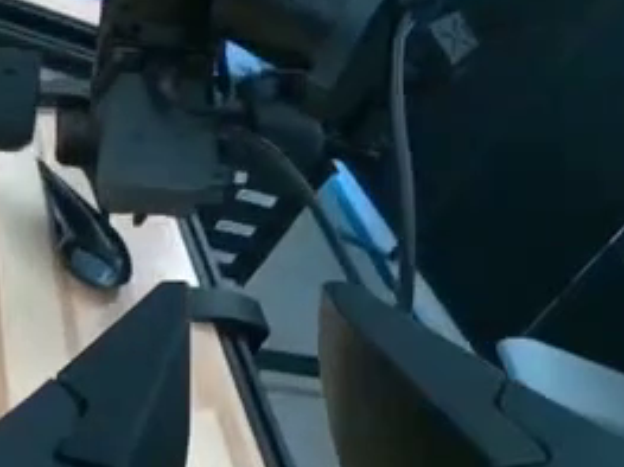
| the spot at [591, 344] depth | 7 feet |
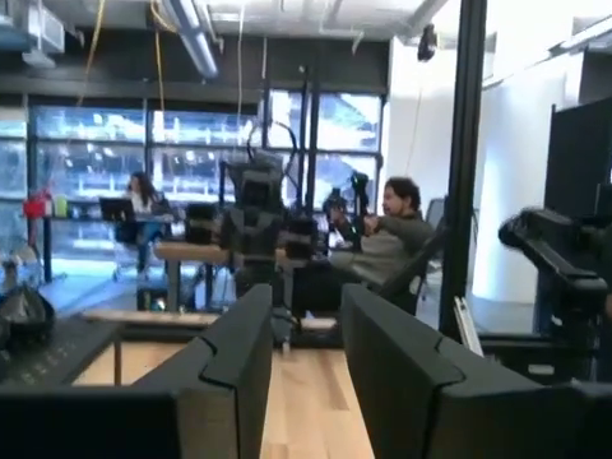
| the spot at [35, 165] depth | 14 feet |
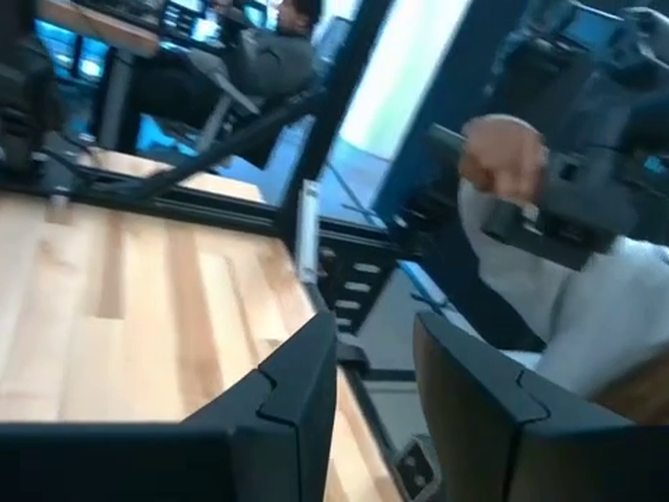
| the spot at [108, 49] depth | 6 feet |
